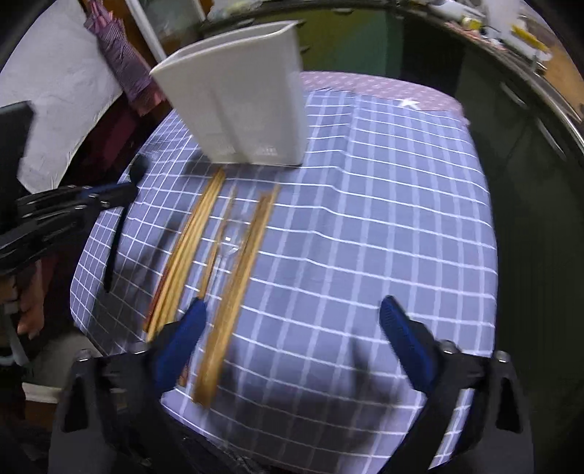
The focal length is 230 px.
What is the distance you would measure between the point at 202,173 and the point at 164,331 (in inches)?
10.09

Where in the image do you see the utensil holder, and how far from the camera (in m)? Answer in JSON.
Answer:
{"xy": [248, 109], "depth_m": 0.187}

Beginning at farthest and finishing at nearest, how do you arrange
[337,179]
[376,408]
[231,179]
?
[231,179], [337,179], [376,408]

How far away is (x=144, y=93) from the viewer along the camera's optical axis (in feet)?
2.852

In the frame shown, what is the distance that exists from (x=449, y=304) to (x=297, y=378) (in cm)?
15.3

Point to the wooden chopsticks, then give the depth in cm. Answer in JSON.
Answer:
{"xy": [248, 263], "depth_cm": 21.9}

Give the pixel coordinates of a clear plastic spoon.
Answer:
(230, 241)

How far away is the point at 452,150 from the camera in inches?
9.16

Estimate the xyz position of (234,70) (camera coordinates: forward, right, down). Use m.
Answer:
(0.145, -0.046, -0.142)

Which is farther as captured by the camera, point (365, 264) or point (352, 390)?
point (365, 264)

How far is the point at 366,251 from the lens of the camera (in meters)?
0.202

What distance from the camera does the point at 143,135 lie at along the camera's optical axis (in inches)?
47.33

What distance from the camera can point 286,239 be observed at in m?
0.222

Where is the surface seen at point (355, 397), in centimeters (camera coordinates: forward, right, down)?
(15.0, 5.5, 13.2)

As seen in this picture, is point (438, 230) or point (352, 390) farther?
point (438, 230)

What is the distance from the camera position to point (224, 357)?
0.184 m

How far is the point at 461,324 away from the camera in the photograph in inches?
6.05

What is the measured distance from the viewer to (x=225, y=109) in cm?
19.1

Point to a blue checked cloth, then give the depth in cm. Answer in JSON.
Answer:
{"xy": [383, 219], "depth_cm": 21.2}

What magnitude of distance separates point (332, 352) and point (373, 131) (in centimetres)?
27.2
